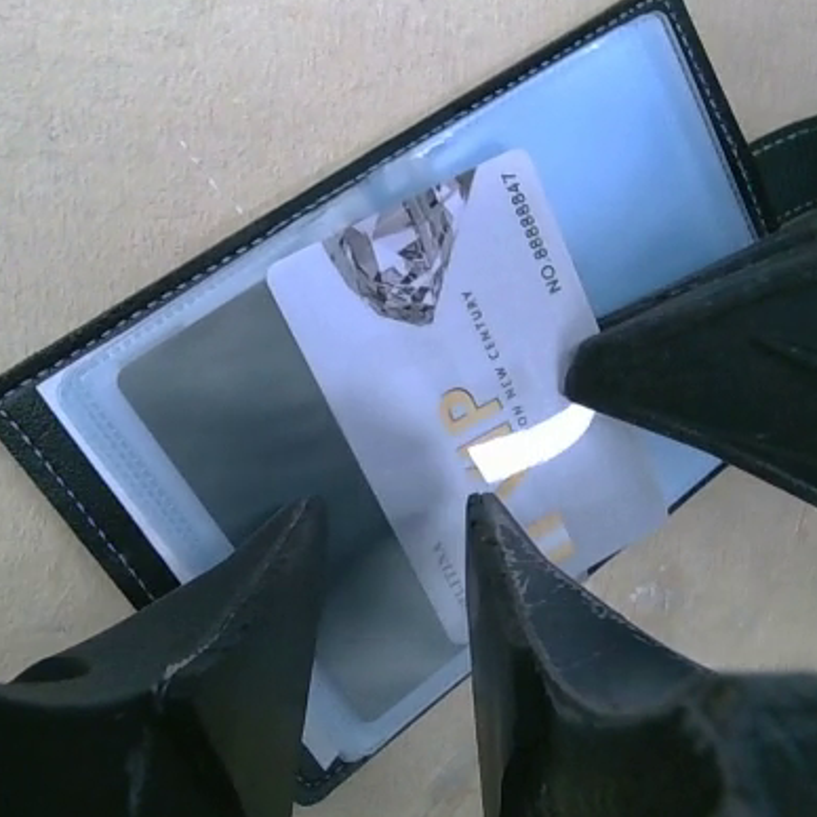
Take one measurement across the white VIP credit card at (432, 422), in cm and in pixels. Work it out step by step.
Real span ≈ 4.7 cm
Opposite edges: (356, 460), (569, 354)
Span in pixels = √((569 − 356)² + (460 − 354)²) = 238 px
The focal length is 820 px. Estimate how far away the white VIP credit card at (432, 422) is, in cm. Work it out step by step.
Depth = focal length × real span / span in pixels = 820 × 4.7 / 238 = 16.2 cm
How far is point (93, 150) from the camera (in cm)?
13.9
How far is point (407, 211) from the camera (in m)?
0.151
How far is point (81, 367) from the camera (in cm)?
13.6
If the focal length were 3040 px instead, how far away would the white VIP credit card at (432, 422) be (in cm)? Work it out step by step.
Depth = focal length × real span / span in pixels = 3040 × 4.7 / 238 = 60.0 cm
